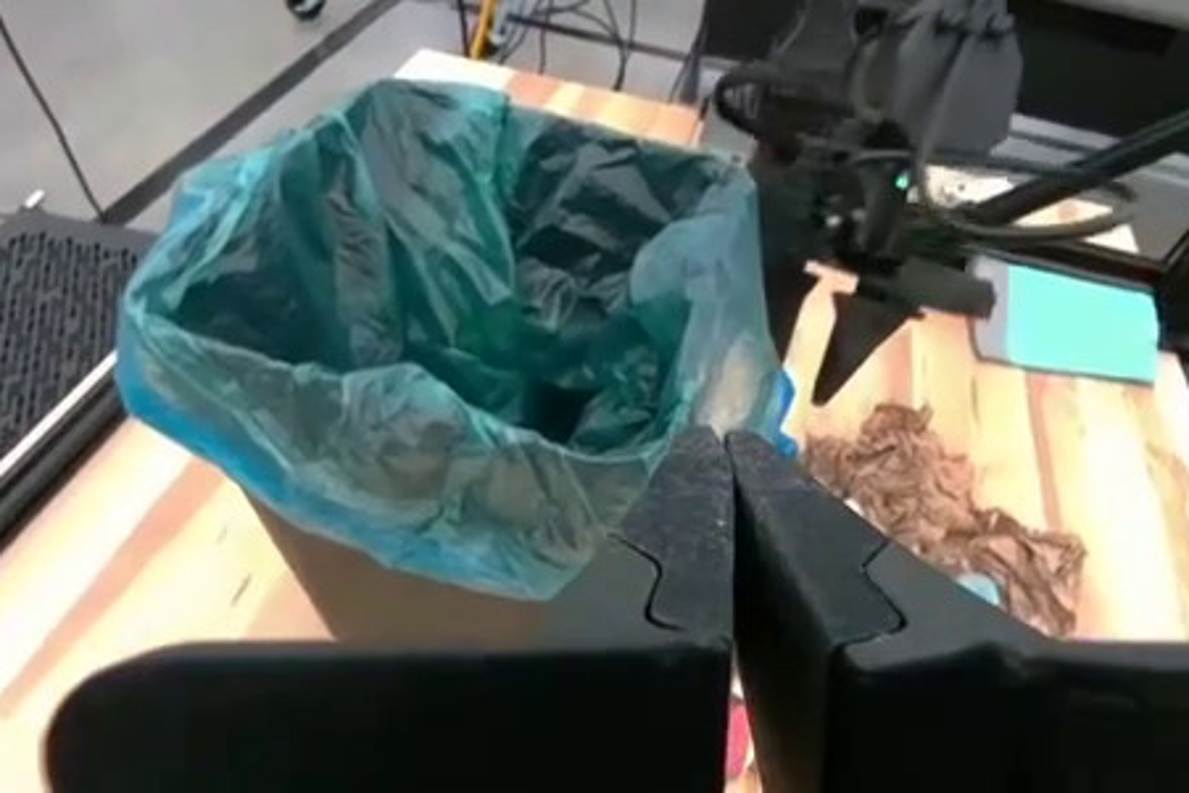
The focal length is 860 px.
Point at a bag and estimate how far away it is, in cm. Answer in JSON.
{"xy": [446, 301], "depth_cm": 40.1}
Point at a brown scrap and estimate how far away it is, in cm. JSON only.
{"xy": [897, 472], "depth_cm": 58.0}
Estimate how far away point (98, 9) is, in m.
2.591
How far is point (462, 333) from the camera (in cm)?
40.3
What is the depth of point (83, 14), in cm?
255.2
